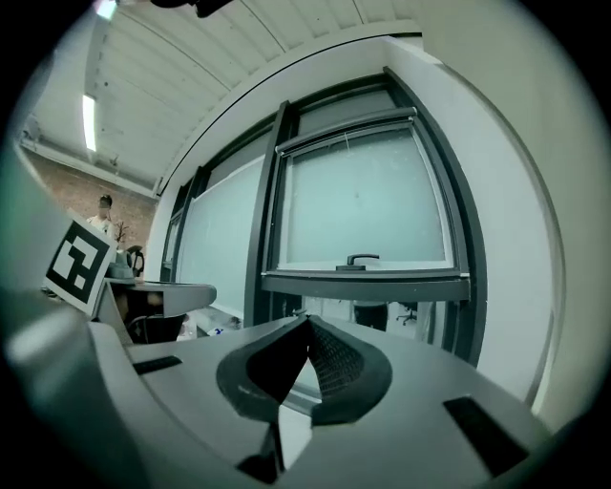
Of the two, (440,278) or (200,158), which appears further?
(200,158)

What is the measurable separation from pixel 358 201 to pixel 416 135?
1.529 feet

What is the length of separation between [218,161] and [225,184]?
2.574ft

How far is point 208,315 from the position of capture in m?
1.16

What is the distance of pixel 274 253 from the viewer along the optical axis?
0.73m

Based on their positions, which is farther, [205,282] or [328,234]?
[205,282]

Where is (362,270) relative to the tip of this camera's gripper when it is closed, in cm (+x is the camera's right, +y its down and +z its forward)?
(20.4, 3.9, 39.6)

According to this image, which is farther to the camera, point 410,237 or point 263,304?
point 263,304

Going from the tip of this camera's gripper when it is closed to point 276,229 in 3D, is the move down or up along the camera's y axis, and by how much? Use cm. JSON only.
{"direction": "up", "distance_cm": 13.8}

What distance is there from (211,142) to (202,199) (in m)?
0.73

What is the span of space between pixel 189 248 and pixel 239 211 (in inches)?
38.64

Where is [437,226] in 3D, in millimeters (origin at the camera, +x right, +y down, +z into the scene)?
(498, -73, 443)

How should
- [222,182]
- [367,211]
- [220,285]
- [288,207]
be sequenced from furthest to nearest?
1. [222,182]
2. [220,285]
3. [288,207]
4. [367,211]

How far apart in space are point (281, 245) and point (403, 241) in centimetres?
57.1

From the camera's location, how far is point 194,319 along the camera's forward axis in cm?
92.5

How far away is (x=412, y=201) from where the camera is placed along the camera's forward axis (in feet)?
1.65

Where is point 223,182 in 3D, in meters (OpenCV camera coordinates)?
(-0.855, -0.636, 1.271)

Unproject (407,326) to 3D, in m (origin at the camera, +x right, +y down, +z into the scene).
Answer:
(0.405, 0.330, 0.477)

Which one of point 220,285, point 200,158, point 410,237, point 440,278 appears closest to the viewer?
point 440,278

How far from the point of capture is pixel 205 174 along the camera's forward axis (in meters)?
1.77

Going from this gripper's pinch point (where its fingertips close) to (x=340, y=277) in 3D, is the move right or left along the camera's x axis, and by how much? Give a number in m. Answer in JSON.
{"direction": "right", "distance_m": 0.124}

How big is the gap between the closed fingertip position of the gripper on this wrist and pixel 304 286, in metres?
0.48

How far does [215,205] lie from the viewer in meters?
1.24

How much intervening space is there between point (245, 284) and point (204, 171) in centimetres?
210.8

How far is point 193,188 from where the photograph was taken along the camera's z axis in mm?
1650

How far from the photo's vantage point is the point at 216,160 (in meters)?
1.61

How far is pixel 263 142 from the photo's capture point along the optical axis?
120.6 centimetres
